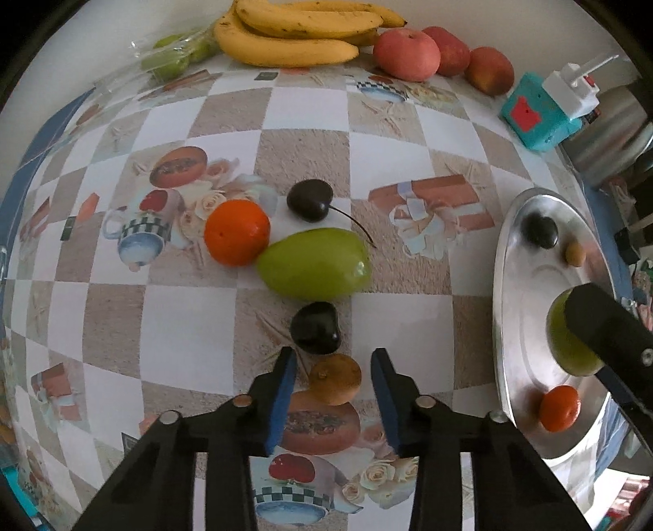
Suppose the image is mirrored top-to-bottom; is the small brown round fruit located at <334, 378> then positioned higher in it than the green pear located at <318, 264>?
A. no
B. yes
B. yes

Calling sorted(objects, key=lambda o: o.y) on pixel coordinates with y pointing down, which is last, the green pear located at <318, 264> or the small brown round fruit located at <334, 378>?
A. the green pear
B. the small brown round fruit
B. the small brown round fruit

